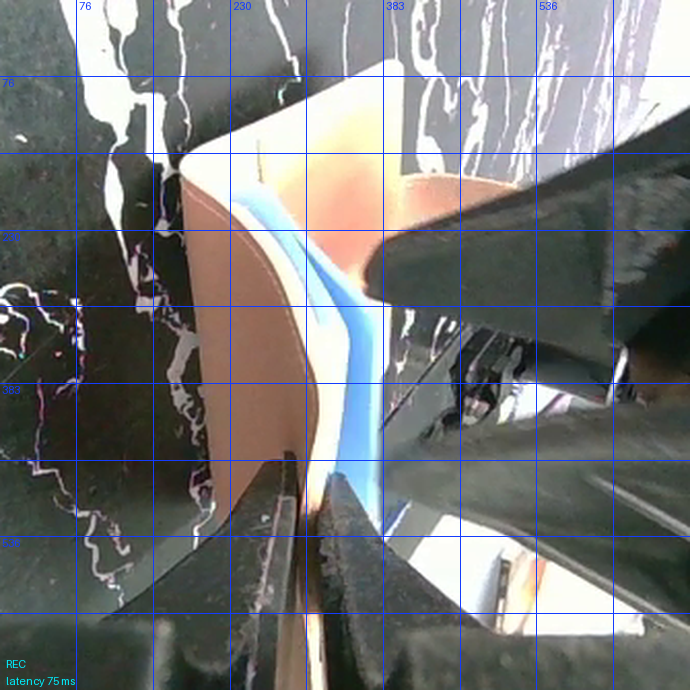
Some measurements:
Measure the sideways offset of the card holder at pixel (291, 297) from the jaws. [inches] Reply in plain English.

The side offset from the fingertips to the card holder at pixel (291, 297) works out to 0.1 inches left.

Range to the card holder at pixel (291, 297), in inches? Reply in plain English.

The card holder at pixel (291, 297) is at a depth of 5.0 inches.

